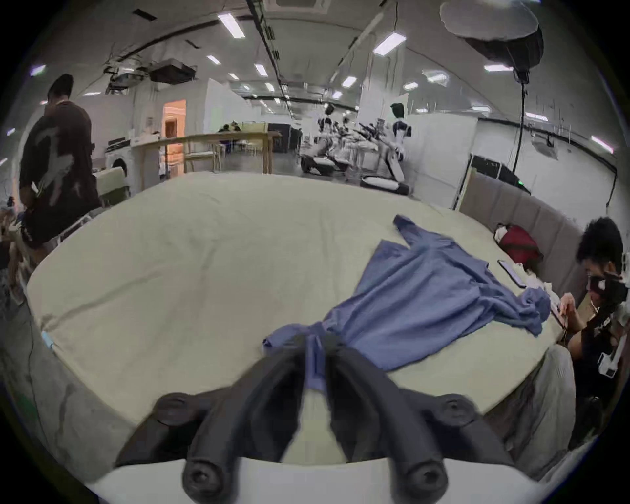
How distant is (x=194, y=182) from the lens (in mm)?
776

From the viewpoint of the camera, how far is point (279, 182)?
873mm

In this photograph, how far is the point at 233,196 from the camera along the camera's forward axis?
0.62 m

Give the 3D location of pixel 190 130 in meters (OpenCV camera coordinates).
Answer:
(-4.344, -4.261, 4.587)

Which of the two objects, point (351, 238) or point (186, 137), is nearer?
point (351, 238)

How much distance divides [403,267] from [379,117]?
20.186ft

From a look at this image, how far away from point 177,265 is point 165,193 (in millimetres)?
595

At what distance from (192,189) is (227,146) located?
6.13 meters

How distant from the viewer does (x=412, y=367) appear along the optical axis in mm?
181

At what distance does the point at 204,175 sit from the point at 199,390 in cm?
110.8

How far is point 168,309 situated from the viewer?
7.70 inches

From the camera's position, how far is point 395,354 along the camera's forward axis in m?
0.19

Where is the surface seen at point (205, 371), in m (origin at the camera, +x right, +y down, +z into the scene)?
(-0.114, 0.123, 0.145)

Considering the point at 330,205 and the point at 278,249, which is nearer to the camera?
the point at 278,249

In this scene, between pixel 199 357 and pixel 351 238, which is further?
pixel 351 238

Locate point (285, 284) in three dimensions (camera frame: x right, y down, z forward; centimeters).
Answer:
(-4.6, 4.9, 27.8)

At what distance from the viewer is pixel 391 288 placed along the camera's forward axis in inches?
11.24

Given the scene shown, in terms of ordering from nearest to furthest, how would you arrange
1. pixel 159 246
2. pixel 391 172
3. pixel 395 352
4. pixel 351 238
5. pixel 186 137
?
pixel 395 352, pixel 159 246, pixel 351 238, pixel 186 137, pixel 391 172

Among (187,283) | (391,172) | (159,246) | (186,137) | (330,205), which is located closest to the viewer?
(187,283)

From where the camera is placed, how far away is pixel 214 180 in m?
0.81

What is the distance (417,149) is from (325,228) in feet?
11.76

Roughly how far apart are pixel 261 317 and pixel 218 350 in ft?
0.23

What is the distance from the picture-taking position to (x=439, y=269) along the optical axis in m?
0.35
